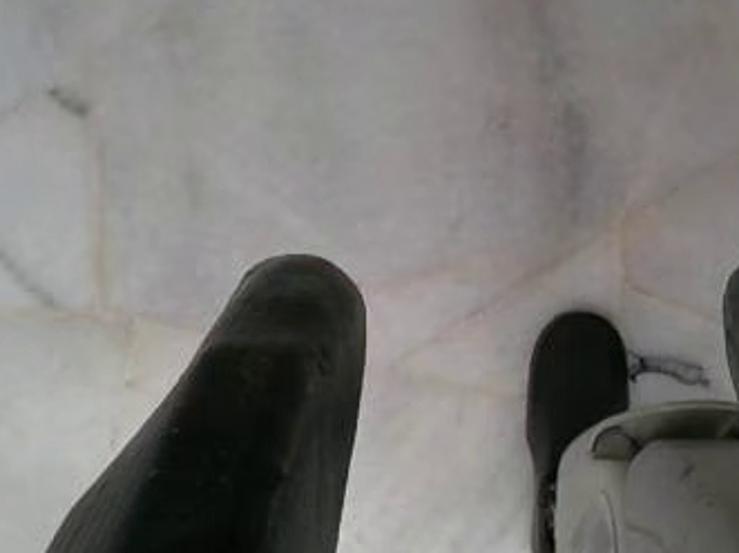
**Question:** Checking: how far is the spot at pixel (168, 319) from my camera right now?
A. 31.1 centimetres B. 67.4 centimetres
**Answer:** B. 67.4 centimetres

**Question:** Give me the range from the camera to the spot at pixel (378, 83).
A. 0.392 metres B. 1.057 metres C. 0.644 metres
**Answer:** C. 0.644 metres

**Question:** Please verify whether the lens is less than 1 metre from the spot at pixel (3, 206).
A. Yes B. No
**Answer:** A. Yes

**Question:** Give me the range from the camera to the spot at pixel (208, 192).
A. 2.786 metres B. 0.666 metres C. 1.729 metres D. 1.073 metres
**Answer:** B. 0.666 metres

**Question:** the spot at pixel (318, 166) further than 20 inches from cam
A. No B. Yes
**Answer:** B. Yes

